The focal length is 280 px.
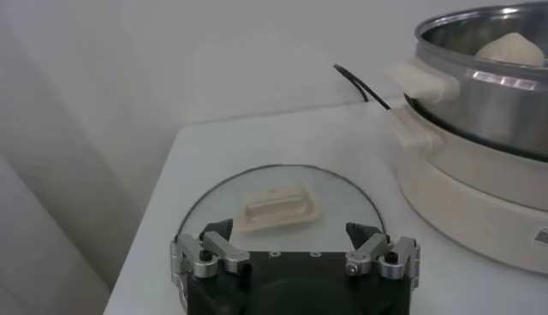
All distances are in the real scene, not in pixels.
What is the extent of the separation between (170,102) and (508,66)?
58.0cm

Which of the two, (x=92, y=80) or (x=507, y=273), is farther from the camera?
(x=92, y=80)

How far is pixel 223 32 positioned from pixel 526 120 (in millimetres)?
500

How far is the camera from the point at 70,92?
1.934ft

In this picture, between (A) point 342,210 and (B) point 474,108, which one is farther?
(A) point 342,210

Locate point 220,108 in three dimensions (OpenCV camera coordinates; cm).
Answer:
(-12.5, -11.5, 64.2)

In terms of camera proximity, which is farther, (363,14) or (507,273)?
(363,14)

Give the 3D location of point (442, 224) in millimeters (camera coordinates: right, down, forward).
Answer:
(204, 81, 342)

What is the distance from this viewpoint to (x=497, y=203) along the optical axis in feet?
0.926

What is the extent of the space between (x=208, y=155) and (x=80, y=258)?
0.426 m

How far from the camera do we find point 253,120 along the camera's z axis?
0.642 m

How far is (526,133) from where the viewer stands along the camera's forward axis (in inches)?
9.33

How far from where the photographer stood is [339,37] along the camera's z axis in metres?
0.583

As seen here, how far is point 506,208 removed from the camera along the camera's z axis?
0.278 metres

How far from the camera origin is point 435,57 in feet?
0.935

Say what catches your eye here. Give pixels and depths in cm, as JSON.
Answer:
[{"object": "steamer", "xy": [479, 111], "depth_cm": 25.7}, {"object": "white handle", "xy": [278, 207], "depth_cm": 35.9}]

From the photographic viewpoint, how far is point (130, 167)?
2.306 ft

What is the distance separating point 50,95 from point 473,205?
2.521 ft
